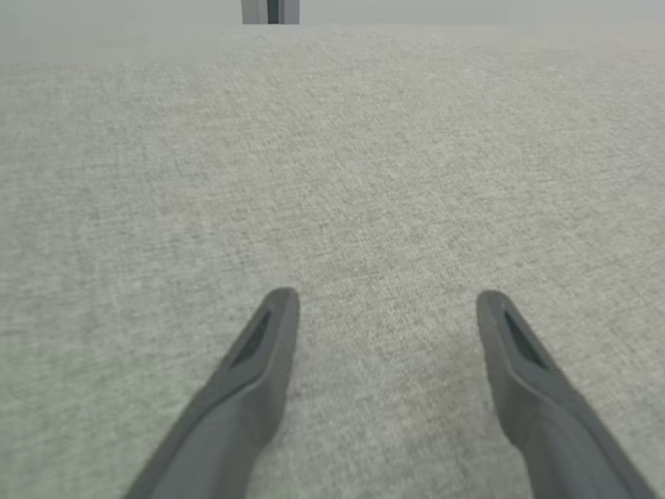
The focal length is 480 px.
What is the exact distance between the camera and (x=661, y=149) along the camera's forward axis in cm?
18.5

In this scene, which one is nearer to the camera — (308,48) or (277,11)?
(308,48)

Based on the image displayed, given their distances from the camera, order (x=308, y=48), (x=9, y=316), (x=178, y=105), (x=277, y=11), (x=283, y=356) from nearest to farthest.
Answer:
(x=283, y=356) → (x=9, y=316) → (x=178, y=105) → (x=308, y=48) → (x=277, y=11)

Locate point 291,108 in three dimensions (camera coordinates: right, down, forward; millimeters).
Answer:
(-15, -53, 185)

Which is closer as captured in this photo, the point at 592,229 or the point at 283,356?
the point at 283,356

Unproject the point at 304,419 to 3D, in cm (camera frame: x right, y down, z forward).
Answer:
(-0.6, 3.4, 9.5)

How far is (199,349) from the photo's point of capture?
10.6 centimetres

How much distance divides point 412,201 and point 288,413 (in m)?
0.08

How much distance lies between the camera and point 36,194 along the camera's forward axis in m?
0.14

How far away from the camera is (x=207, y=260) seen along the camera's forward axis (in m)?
0.12

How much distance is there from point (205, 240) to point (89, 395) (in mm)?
47

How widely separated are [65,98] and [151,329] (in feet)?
0.38

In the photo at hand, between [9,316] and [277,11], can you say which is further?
[277,11]

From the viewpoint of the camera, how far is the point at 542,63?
0.796 ft

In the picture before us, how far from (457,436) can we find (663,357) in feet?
0.20

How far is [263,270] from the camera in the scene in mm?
123

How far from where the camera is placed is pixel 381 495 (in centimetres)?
8.5

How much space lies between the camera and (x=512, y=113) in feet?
0.64

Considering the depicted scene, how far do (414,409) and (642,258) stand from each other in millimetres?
92

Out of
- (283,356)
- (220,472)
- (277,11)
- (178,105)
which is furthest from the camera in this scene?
(277,11)

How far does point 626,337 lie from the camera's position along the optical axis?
112 millimetres

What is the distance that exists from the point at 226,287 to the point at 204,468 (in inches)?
2.26

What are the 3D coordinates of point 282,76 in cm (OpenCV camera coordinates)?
(-2.0, -7.1, 20.4)
